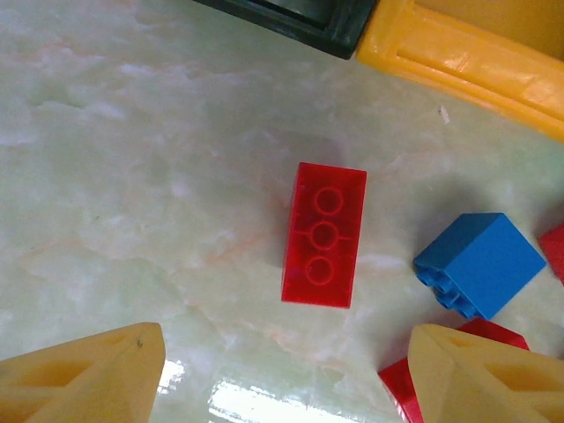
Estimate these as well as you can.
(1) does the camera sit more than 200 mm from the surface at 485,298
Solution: no
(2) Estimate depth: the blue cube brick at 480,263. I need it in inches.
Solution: 6.0 in
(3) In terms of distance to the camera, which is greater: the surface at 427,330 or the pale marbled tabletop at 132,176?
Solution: the pale marbled tabletop at 132,176
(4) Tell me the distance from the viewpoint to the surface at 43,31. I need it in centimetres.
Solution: 17.5 cm
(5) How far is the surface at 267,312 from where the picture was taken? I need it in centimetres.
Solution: 17.8 cm
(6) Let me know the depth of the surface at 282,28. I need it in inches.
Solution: 6.1 in
